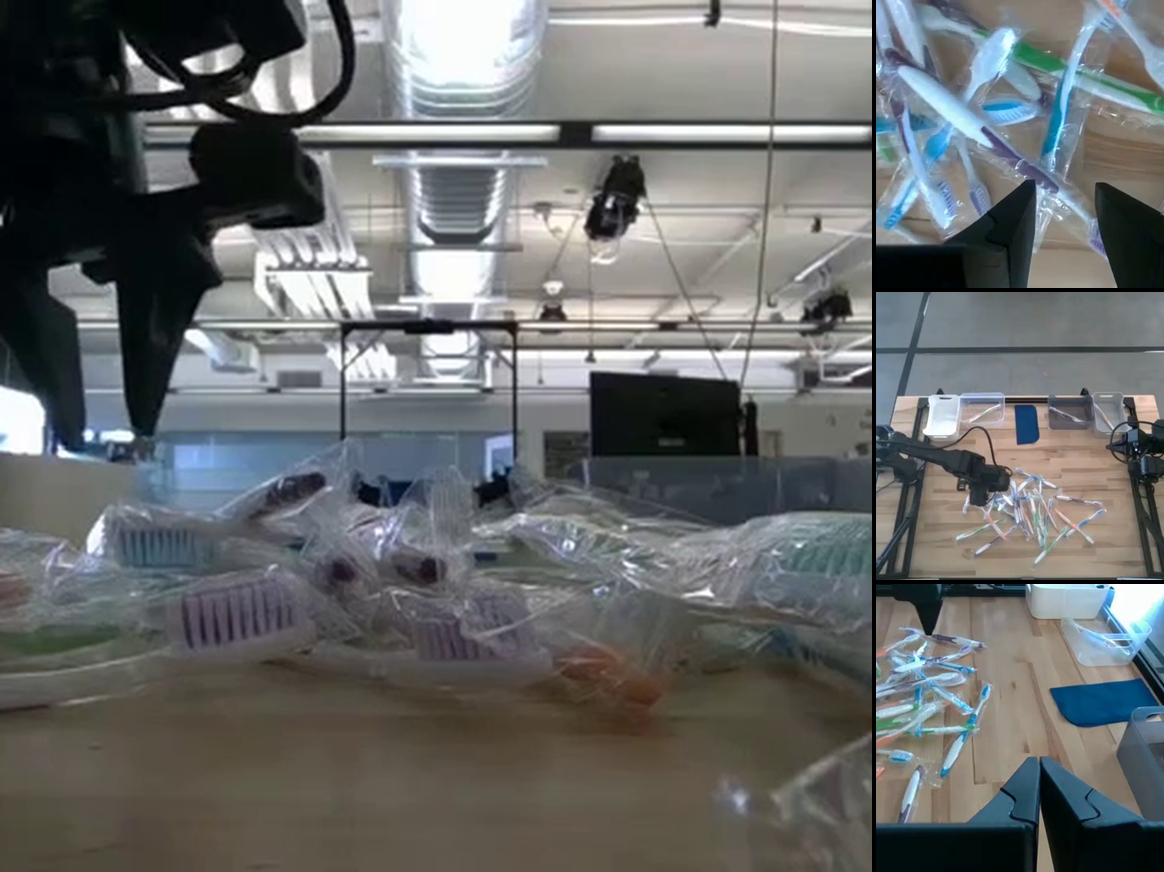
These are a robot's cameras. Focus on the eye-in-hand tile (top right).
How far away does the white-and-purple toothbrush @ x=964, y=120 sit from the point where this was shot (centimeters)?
Depth: 14.6 centimeters.

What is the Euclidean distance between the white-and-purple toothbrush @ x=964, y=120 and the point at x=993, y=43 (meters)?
About 0.043 meters.

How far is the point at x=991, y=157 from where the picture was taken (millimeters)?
Roughly 176 millimeters.

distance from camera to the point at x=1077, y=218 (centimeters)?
Estimated at 17.7 centimeters.

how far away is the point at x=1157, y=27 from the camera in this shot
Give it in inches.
Depth: 5.3 inches.

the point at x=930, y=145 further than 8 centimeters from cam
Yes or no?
Yes.

